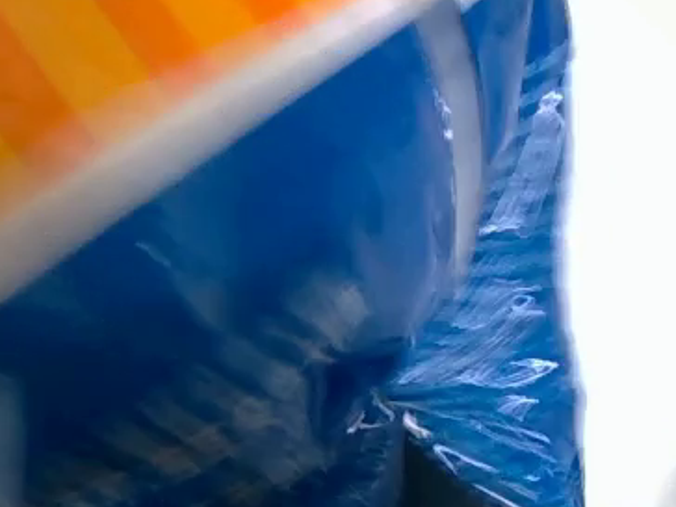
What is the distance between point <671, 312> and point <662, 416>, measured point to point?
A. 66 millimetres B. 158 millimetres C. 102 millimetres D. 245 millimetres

A. 66 millimetres

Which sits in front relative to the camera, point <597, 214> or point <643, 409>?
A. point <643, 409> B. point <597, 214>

B. point <597, 214>

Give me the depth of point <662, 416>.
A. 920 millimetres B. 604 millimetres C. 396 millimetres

C. 396 millimetres

